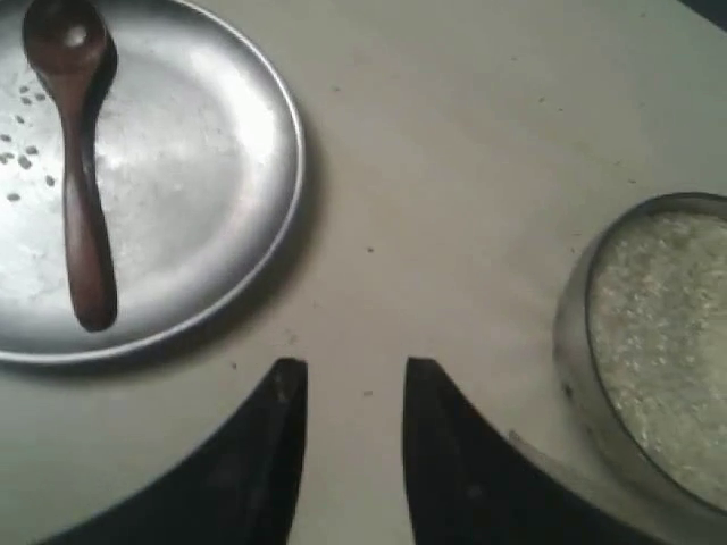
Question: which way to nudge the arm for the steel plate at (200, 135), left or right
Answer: left

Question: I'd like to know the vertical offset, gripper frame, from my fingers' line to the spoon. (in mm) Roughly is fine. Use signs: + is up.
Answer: 72

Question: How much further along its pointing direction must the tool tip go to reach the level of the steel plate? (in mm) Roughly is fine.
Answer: 190

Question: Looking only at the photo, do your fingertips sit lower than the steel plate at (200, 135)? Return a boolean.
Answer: True

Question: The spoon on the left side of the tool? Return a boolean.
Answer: True

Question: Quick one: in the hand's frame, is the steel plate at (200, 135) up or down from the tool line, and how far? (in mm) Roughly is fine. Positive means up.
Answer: 26

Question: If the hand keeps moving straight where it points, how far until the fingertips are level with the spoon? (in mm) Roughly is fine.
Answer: 210

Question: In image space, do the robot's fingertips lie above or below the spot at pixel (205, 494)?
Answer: Above

